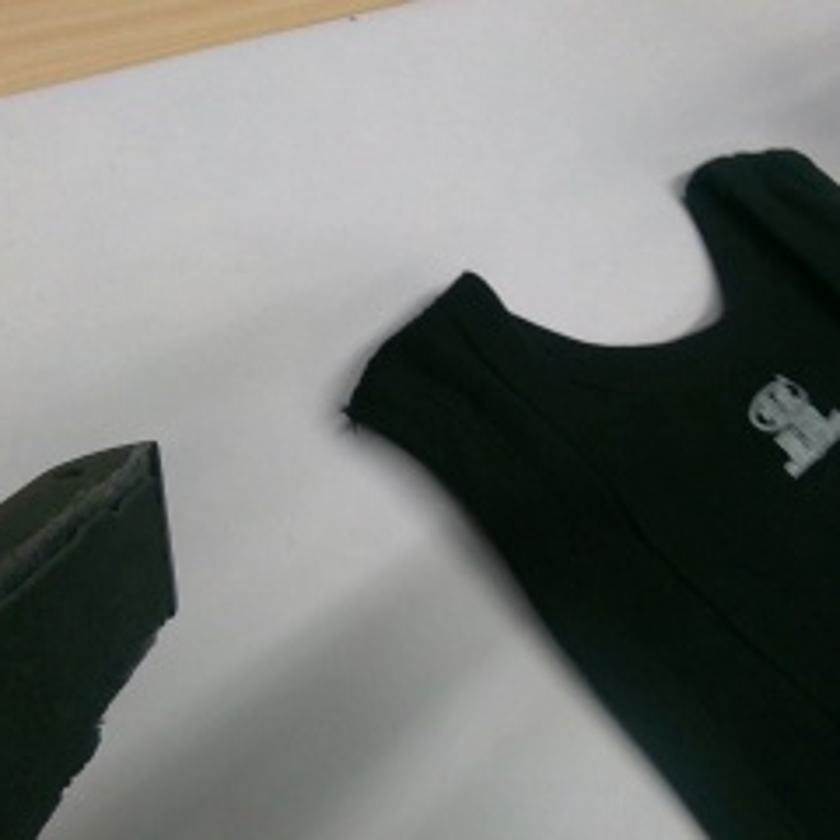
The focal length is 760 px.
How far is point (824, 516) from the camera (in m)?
0.199
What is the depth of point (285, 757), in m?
0.138
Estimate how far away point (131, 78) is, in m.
0.214
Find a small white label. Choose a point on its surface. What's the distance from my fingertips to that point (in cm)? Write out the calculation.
Where the fingertips would meet: at (537, 470), depth ≈ 11.4 cm
Small white label: at (796, 425), depth ≈ 21.3 cm
Ahead = object depth - fingertip depth = 21.3 - 11.4 = 9.9 cm
Right of the fingertips ≈ 8.1 cm
Down from the fingertips ≈ -0.6 cm
Distance = sqrt(ahead^2 + right^2 + down^2) = sqrt(9.9^2 + 8.1^2 + (-0.6)^2) = 12.8 cm
